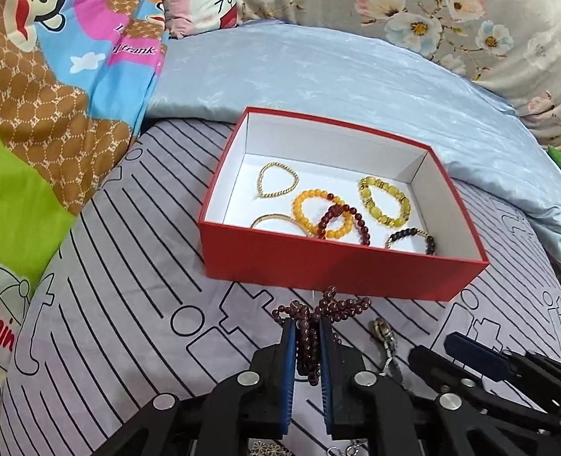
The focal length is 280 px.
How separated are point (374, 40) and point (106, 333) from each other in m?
1.16

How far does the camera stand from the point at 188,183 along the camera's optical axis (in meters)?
0.29

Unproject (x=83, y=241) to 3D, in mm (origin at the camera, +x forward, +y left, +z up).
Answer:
(218, 191, -8)

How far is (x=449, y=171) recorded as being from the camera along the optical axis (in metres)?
0.37

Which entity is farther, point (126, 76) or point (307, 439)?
point (126, 76)

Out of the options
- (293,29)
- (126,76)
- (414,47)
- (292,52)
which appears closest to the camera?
(126,76)

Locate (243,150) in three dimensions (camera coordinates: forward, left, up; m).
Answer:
(0.321, 0.045, 0.093)

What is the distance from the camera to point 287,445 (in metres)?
0.14

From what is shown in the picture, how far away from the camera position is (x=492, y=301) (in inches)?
9.12

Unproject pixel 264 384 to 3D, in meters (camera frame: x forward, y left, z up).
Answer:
(0.075, 0.006, -0.047)

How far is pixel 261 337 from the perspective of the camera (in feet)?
0.62

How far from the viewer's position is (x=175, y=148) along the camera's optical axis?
32.9cm

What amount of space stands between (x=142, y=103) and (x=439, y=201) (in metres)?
0.42

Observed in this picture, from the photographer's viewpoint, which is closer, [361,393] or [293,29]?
[361,393]

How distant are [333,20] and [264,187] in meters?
0.96

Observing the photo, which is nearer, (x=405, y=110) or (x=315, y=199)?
(x=315, y=199)

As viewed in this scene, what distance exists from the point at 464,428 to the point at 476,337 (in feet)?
0.72

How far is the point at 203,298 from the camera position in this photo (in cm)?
20.4

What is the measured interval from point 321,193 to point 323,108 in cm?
16.5

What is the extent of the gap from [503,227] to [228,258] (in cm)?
40.1

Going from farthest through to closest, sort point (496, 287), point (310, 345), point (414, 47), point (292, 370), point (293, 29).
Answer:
1. point (414, 47)
2. point (293, 29)
3. point (496, 287)
4. point (310, 345)
5. point (292, 370)

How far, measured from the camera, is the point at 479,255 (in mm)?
193

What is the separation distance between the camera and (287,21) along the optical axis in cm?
86.2
